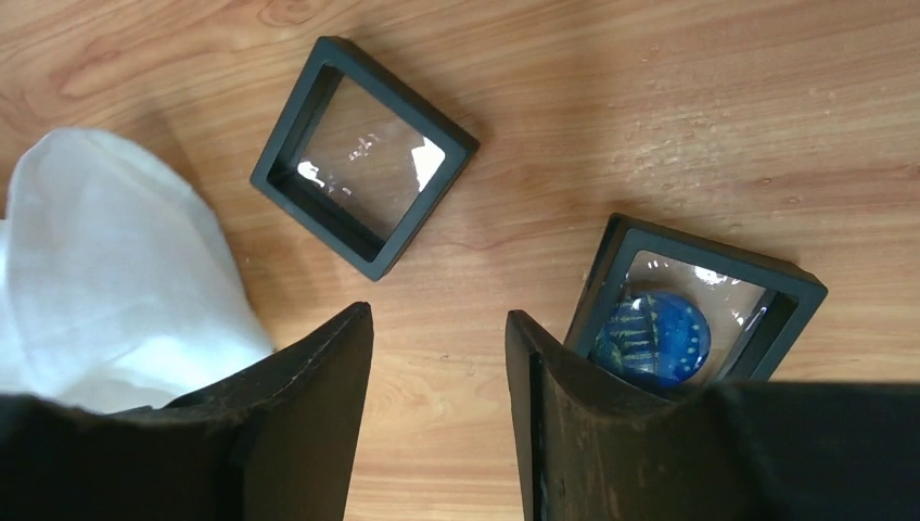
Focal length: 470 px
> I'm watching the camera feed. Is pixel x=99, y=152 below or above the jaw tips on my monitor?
above
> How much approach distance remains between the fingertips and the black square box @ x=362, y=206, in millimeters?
68 millimeters
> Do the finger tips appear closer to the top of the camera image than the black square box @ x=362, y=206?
no
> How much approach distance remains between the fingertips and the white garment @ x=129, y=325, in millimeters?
14 millimeters
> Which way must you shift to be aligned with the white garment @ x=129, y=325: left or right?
left
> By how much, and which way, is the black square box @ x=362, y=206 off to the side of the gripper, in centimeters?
left by 3.5 centimeters
